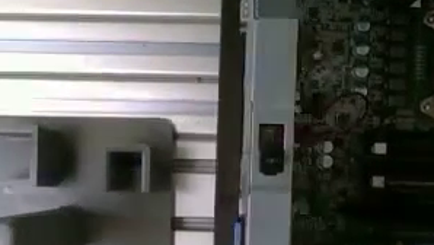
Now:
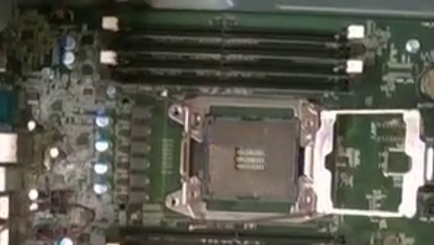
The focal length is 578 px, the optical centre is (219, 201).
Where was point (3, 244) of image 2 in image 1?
hidden
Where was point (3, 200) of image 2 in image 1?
hidden
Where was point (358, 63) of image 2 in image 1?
out of view
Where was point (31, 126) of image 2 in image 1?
hidden
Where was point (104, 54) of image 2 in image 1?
out of view
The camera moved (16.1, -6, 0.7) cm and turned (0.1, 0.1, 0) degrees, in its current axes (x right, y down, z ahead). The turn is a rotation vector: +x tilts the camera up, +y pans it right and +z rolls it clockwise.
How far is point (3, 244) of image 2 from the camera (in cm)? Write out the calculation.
Match in image 1: hidden, so can't triangulate
Depth ≈ 35.0 cm
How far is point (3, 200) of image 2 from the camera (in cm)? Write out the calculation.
Match in image 1: hidden, so can't triangulate
Depth ≈ 34.6 cm
